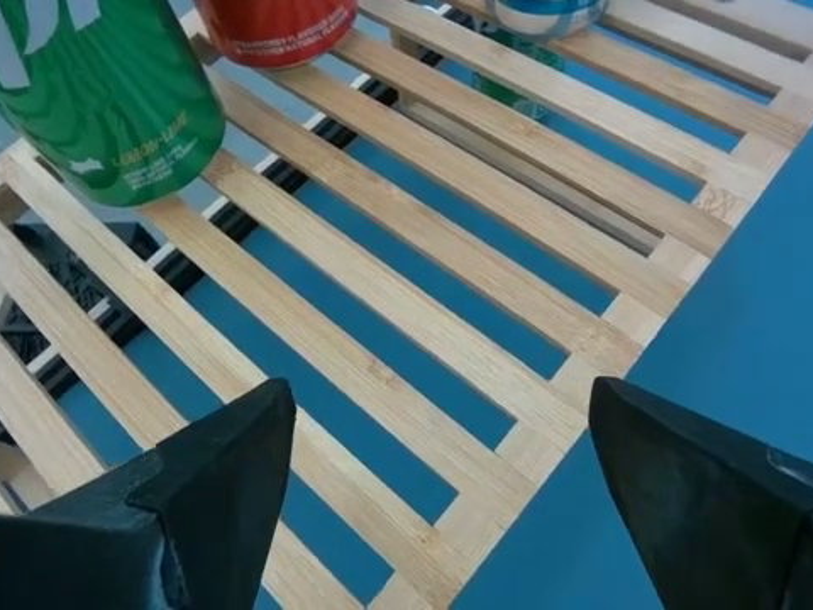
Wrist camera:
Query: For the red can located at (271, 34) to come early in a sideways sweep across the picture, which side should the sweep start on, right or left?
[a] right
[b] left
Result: b
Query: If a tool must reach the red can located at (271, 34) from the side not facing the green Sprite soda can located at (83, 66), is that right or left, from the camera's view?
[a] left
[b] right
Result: b
